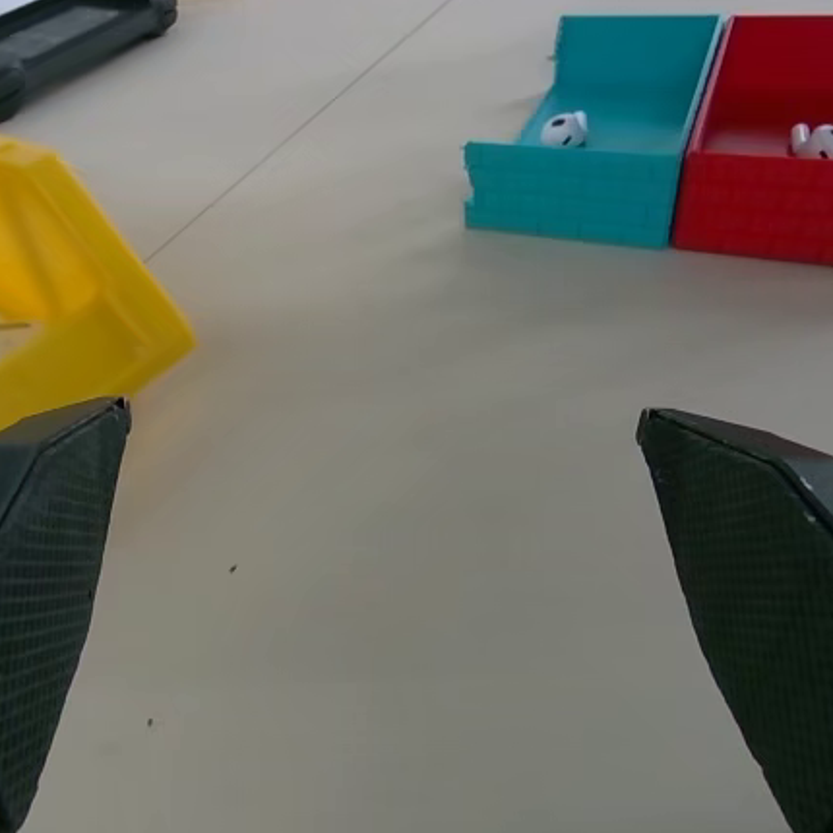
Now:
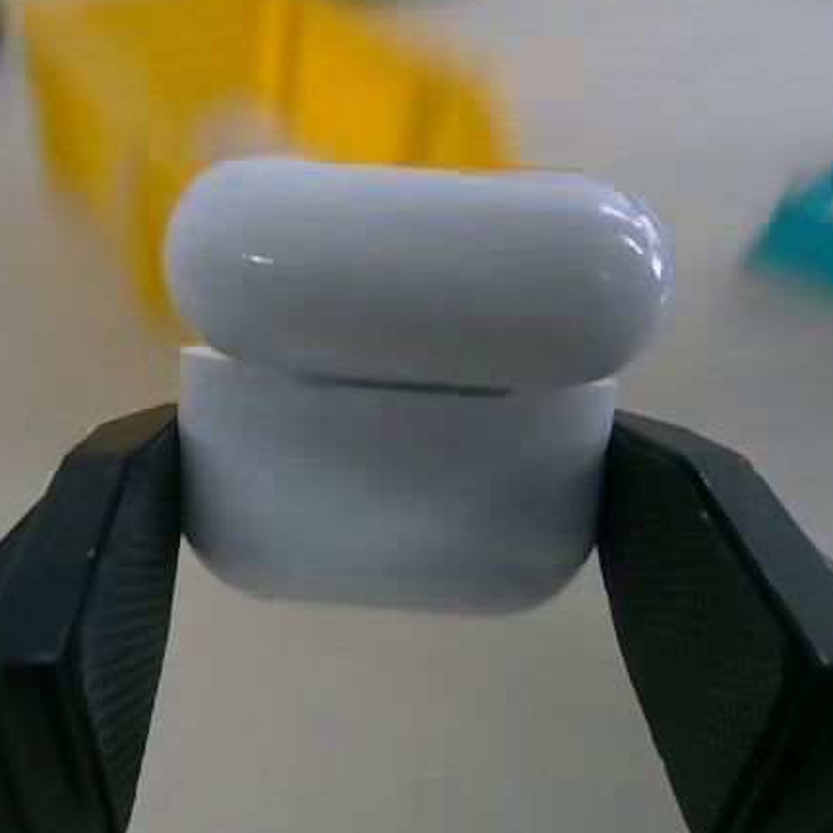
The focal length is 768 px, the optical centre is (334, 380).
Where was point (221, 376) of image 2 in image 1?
moved
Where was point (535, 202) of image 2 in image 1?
moved
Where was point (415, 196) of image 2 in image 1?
moved
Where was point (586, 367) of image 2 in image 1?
moved
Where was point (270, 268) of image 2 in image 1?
moved
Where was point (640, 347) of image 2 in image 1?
moved
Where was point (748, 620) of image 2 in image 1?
on the gripper
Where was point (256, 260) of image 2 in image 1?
moved
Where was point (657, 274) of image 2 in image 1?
moved
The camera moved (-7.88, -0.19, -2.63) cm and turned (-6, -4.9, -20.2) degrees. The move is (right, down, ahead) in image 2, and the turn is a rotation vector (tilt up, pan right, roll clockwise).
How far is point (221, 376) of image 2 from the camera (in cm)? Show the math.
Same point in image 1: it moved, so can't triangulate
Estimated depth ≈ 8.4 cm
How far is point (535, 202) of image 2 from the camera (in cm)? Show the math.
Same point in image 1: it moved, so can't triangulate
Estimated depth ≈ 7.4 cm
